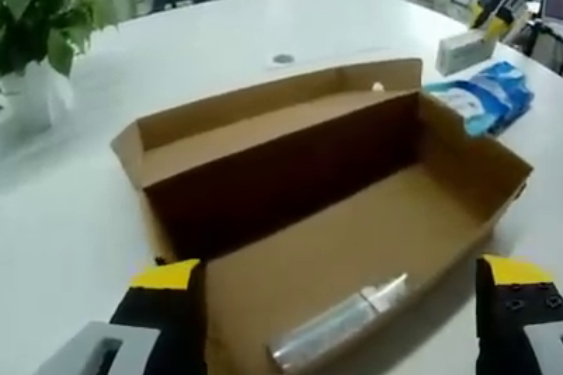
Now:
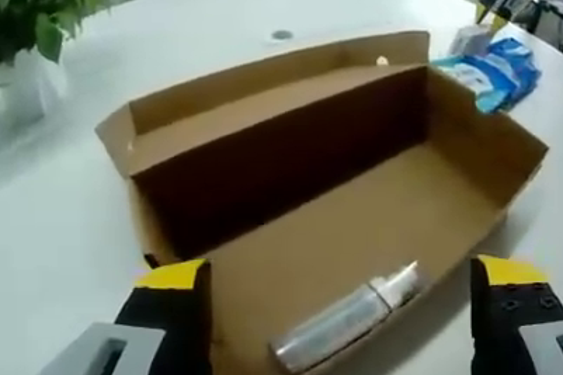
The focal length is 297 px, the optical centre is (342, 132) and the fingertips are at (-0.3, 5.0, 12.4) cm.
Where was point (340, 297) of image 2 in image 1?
[333, 304]
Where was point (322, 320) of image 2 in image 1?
[316, 325]
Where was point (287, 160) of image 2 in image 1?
[286, 179]
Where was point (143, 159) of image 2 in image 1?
[154, 173]
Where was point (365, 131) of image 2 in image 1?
[360, 153]
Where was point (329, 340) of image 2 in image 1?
[323, 344]
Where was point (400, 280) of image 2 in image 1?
[390, 290]
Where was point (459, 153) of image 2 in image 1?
[449, 174]
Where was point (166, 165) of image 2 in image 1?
[174, 179]
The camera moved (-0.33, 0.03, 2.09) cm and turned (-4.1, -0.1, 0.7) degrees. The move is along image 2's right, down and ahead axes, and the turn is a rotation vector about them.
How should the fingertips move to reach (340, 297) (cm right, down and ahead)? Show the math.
In image 1: (333, 304)
Lens distortion: too large to triangulate
Depth by eye ≈ 19.7 cm
Right of the camera ≈ -0.2 cm
Down from the camera ≈ 12.3 cm
From the fingertips = (right, down, depth) − fingertips = (-0.2, 12.3, 19.7) − (-0.3, 5.0, 12.4) = (0.1, 7.3, 7.3) cm
Is that point where the fingertips would close? no
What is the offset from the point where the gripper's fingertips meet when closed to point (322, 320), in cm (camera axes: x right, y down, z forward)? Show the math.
In image 1: (316, 325)
Lens distortion: too large to triangulate
Depth by eye ≈ 16.1 cm
Right of the camera ≈ -1.3 cm
Down from the camera ≈ 12.0 cm
From the fingertips = (right, down, depth) − fingertips = (-1.3, 12.0, 16.1) − (-0.3, 5.0, 12.4) = (-1.0, 7.0, 3.7) cm
Is that point where the fingertips would close? no
